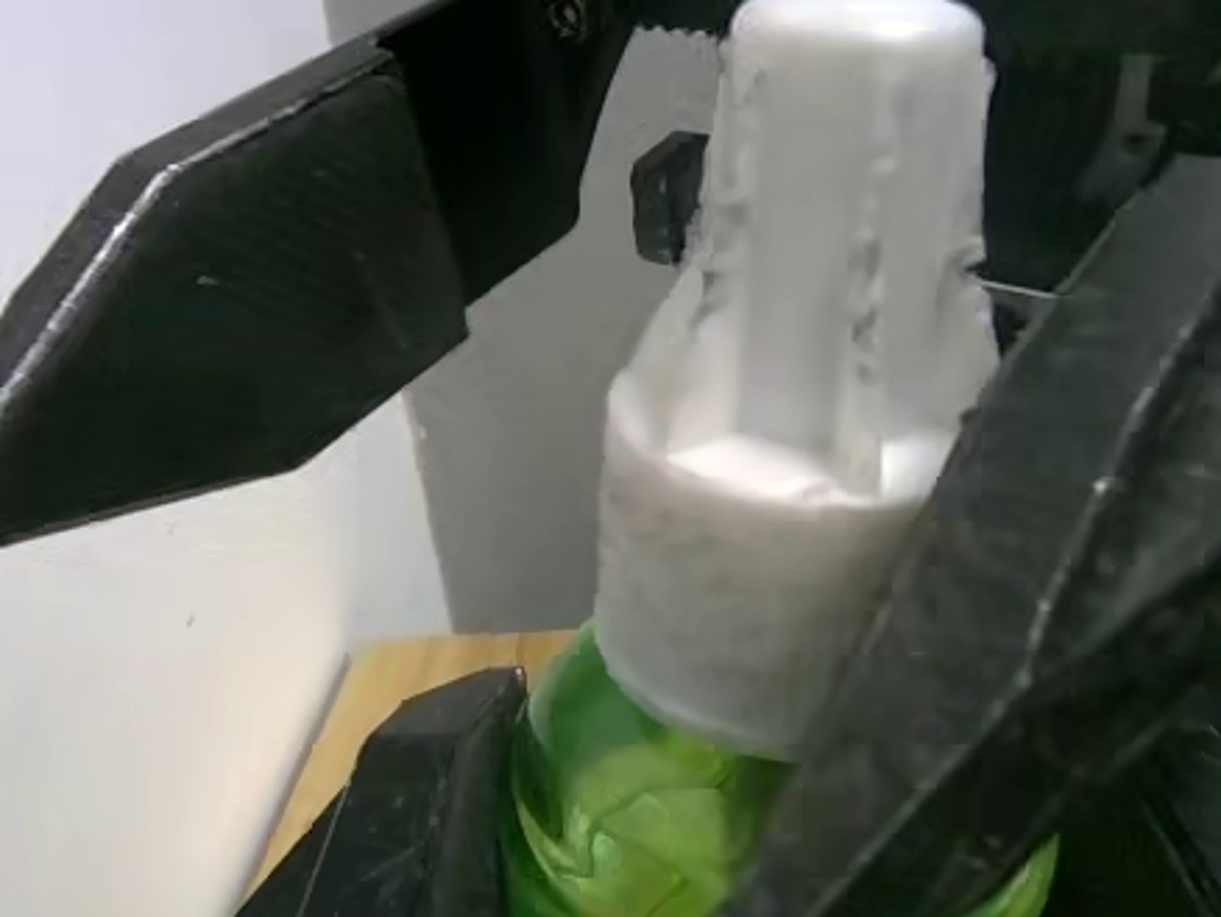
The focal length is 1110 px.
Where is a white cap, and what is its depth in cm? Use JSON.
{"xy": [809, 366], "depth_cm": 6.0}
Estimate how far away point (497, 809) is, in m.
0.08
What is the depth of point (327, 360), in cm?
9.0
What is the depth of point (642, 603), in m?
0.06
